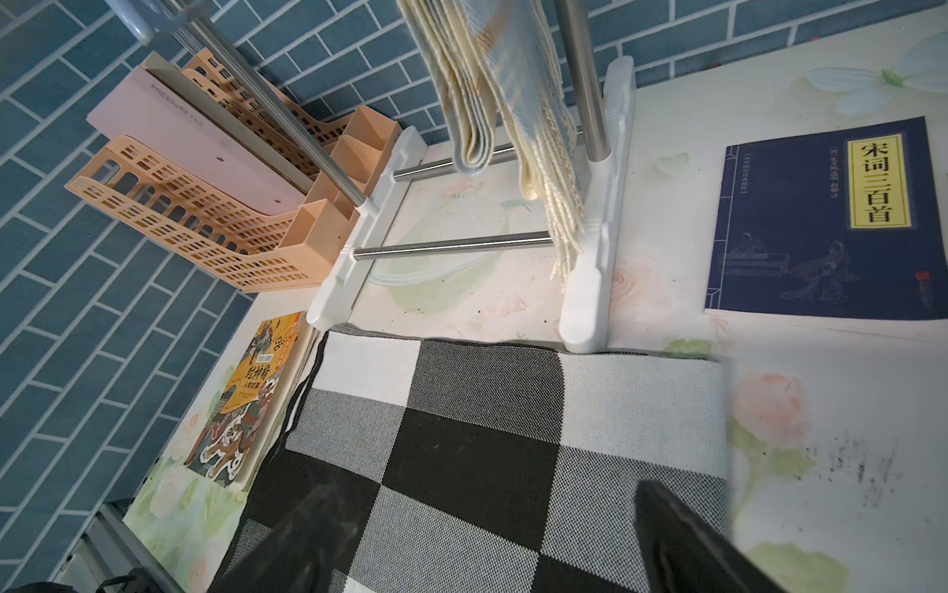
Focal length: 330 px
From the fingertips, how far forward (along the gripper axis) is the blue book at (x=827, y=235)? Use cm.
20.3
Sideways and up-down adjustment to point the claw at the blue book at (x=827, y=235)? Use cm. Positive means right and down.
27.9, -1.7
